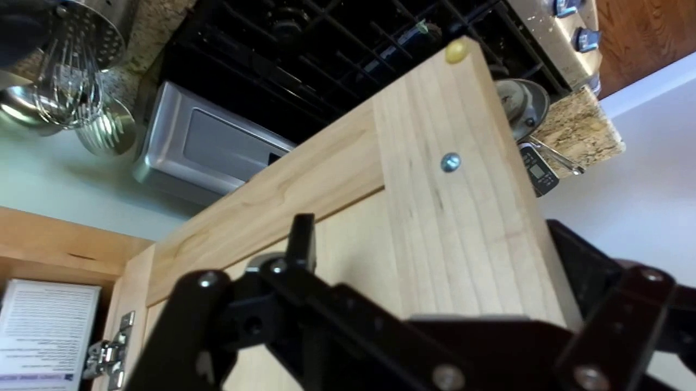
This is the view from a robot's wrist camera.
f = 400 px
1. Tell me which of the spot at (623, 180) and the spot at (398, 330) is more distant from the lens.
The spot at (623, 180).
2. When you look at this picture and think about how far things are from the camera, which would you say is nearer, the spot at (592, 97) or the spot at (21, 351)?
The spot at (21, 351).
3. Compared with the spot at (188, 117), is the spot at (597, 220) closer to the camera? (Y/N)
N.
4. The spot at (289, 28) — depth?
Approx. 29 in.
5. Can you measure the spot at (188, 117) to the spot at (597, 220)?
Approx. 87 in.
